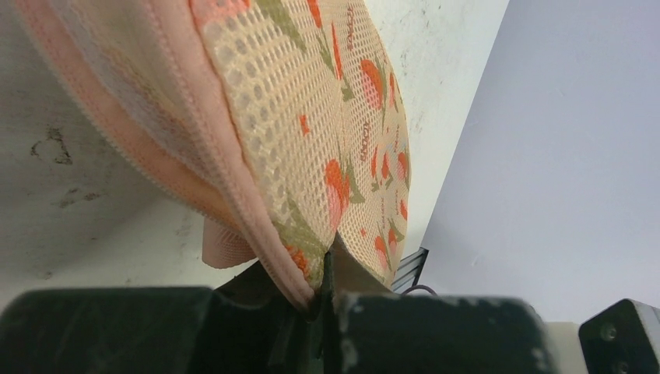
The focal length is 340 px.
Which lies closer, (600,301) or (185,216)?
(185,216)

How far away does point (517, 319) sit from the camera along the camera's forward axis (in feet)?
0.103

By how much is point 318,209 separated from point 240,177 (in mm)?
37

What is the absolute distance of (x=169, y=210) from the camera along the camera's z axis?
0.552 feet

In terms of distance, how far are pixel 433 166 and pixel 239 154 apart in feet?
1.681

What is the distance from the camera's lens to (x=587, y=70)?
0.578 meters

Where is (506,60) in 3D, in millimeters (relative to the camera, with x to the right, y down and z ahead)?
(341, -251, 640)

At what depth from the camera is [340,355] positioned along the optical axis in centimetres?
3.0

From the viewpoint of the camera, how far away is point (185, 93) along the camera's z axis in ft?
0.209

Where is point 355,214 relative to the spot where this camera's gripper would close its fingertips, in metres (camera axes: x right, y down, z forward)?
(0.020, -0.004, 0.030)

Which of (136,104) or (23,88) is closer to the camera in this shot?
(136,104)

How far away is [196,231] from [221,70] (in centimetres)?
13.7

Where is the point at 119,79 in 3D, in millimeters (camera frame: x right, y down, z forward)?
(-43, -23, 69)

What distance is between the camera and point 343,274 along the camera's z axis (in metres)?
0.087

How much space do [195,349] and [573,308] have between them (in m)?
0.740

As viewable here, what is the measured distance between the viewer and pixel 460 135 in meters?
0.629

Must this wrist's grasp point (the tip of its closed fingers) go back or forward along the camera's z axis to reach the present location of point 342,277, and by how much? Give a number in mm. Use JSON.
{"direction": "back", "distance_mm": 65}

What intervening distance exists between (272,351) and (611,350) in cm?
20.3

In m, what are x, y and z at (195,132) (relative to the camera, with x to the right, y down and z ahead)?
(-0.026, -0.012, 0.067)

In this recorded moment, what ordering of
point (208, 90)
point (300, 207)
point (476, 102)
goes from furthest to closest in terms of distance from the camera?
point (476, 102), point (300, 207), point (208, 90)

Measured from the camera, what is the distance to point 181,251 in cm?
18.4

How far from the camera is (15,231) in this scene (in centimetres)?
11.9

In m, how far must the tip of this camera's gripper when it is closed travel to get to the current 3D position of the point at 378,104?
0.094

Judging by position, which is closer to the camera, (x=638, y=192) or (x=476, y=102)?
(x=638, y=192)

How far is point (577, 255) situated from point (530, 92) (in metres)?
0.305

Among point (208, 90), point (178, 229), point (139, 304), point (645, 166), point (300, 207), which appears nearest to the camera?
point (139, 304)

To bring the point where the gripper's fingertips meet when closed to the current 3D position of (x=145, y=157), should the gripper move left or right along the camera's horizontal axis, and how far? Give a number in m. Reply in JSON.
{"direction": "left", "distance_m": 0.037}
